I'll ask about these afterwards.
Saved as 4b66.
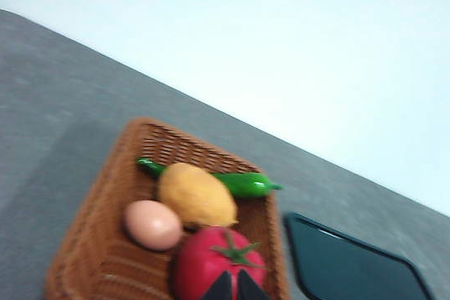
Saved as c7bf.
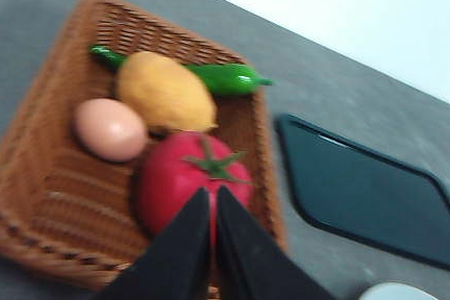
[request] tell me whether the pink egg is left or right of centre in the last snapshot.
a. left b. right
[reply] a.
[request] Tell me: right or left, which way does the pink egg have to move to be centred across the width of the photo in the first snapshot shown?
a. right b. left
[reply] a.
